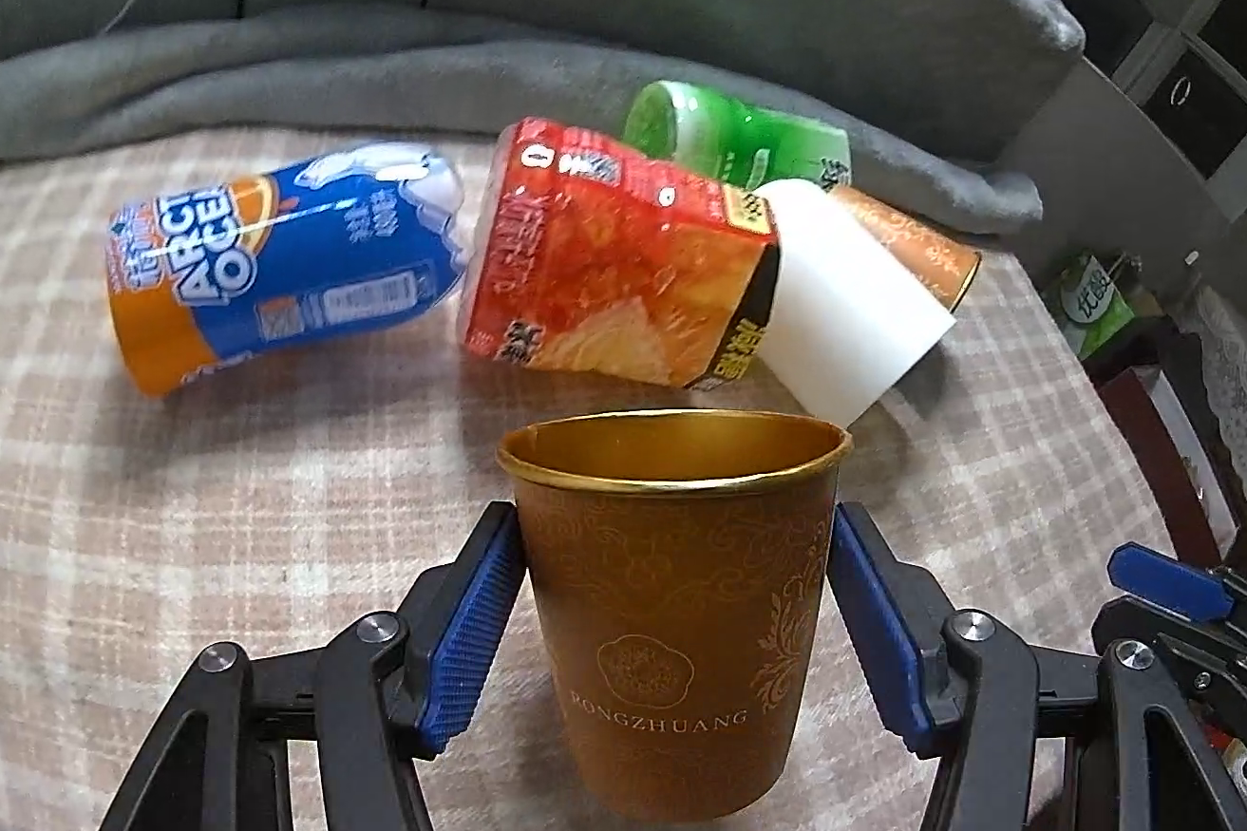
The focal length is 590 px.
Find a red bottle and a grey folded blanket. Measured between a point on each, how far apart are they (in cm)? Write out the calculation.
Red bottle: pixel (622, 251), depth ≈ 16.9 cm
Grey folded blanket: pixel (402, 60), depth ≈ 24.3 cm
Gap in the image plane ≈ 17.1 cm
Depth gap = 24.3 - 16.9 = 7.4 cm
Total distance = sqrt(gap in the image plane^2 + depth gap^2) = sqrt(17.1^2 + 7.4^2) = 18.6 cm
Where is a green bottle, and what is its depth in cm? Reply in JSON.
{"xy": [735, 138], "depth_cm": 26.8}
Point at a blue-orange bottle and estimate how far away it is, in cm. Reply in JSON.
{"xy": [280, 259], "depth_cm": 14.3}
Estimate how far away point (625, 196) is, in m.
0.170
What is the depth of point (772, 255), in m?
0.191
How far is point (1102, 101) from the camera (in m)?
0.420
